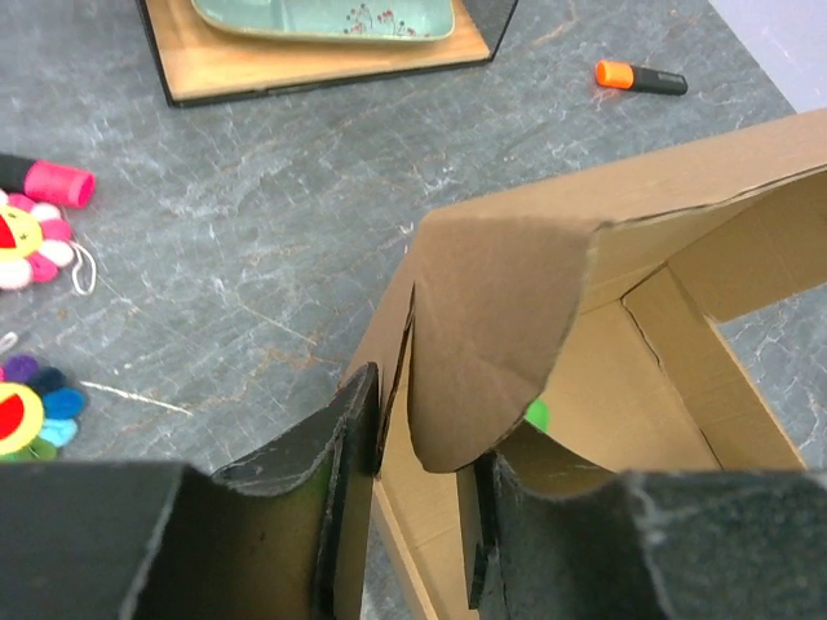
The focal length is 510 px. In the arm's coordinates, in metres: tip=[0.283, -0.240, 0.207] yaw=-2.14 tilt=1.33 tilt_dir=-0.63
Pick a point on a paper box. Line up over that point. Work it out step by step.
Paper box: pixel (578, 289)
Where the gripper would land: (415, 374)
Offset right in the image ≈ 0.003 m
Offset up in the image ≈ -0.016 m (measured in the arm's xy plane; from this camera angle, the point appears above the landing spot)
Image right, in the arm's axes = (cos(yaw), sin(yaw)) = (cos(-2.14), sin(-2.14)) = (-0.539, -0.842)
Image up, in the arm's axes = (-sin(yaw), cos(yaw)) = (0.842, -0.539)
Move = offset right × image right + offset up × image up = 0.003 × (-0.539, -0.842) + (-0.016) × (0.842, -0.539) = (-0.015, 0.006) m
New position = tip + move = (0.283, -0.240) + (-0.015, 0.006) = (0.268, -0.234) m
Distance to move = √((-0.015)² + 0.006²) = 0.016 m
Lined up to begin with (within 0.02 m)? 0.016 < 0.02, so yes
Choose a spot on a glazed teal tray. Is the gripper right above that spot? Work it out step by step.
Glazed teal tray: pixel (300, 20)
Where the gripper would land: (415, 374)
Offset right in the image ≈ -0.065 m
Offset up in the image ≈ 0.352 m
Image right, in the arm's axes = (cos(yaw), sin(yaw)) = (cos(-2.14), sin(-2.14)) = (-0.539, -0.842)
Image up, in the arm's axes = (-sin(yaw), cos(yaw)) = (0.842, -0.539)
Move = offset right × image right + offset up × image up = -0.065 × (-0.539, -0.842) + 0.352 × (0.842, -0.539) = (0.331, -0.135) m
New position = tip + move = (0.283, -0.240) + (0.331, -0.135) = (0.614, -0.375) m
Distance to move = √(0.331² + (-0.135)²) = 0.357 m
Lined up (within 0.02 m)? 0.357 ≥ 0.02, so no
